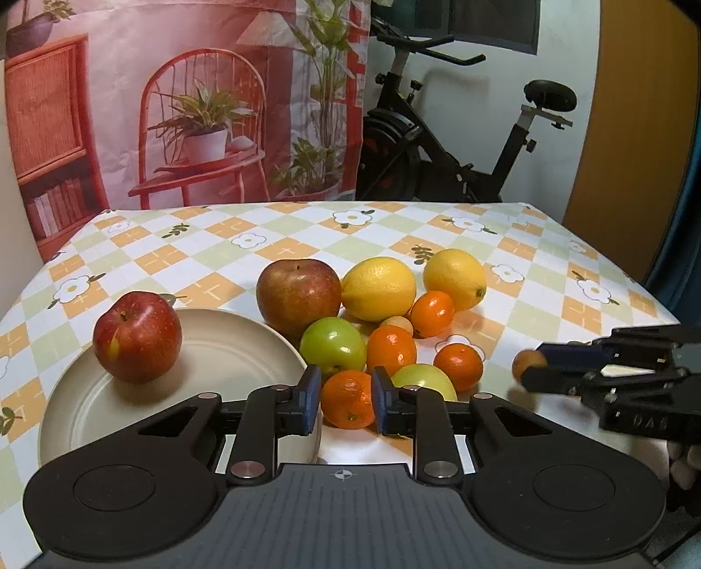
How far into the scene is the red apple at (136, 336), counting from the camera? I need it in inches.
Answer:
Roughly 7.0 inches.
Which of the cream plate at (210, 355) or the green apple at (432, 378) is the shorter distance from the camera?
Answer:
The green apple is closer.
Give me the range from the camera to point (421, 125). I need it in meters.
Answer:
Roughly 1.225 meters from the viewpoint.
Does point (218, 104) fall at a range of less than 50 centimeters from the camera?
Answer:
no
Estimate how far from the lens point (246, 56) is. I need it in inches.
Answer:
It's about 29.0 inches away.
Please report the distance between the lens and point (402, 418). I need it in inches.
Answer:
I'd estimate 4.2 inches.
